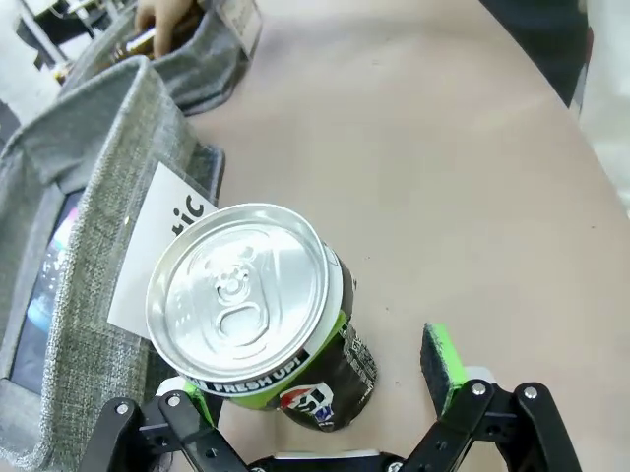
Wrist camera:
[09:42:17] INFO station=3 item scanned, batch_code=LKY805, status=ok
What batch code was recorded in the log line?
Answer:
LKY805
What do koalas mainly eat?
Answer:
Eucalyptus leaves
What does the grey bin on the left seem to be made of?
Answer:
It seems to be made of woven fabric.
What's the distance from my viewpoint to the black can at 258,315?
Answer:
87 mm
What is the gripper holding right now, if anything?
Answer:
Nothing, its jaws are open
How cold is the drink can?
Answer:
Can't tell from a photo
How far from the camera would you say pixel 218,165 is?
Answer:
299 mm
